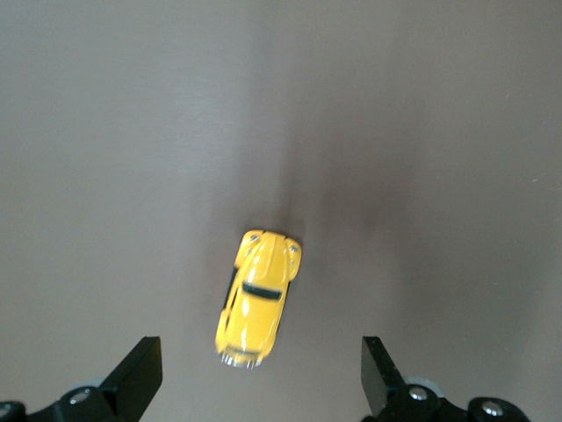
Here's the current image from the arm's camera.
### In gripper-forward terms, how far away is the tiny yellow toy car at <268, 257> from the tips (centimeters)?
The tiny yellow toy car at <268, 257> lies ahead of the gripper tips, along the gripper axis, by 8.4cm.

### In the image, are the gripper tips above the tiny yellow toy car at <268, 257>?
No.

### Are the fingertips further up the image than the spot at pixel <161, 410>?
Yes.

